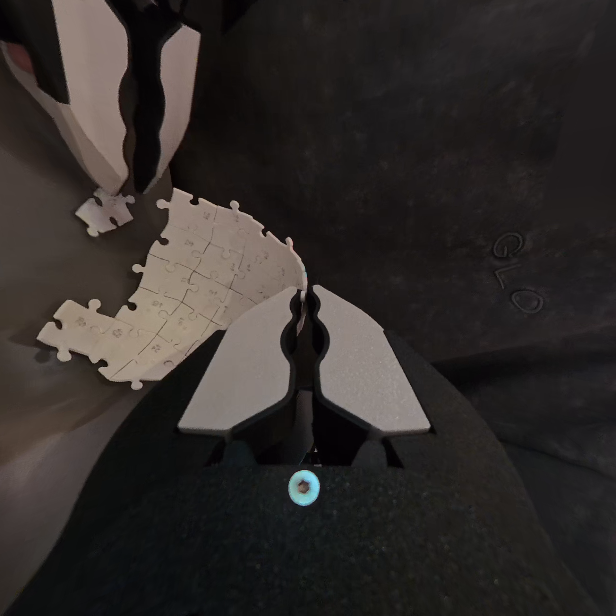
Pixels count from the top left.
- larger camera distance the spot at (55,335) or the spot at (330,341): spot at (55,335)
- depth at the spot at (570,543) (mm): 196
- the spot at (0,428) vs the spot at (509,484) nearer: spot at (509,484)
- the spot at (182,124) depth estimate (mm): 157
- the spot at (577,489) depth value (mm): 204
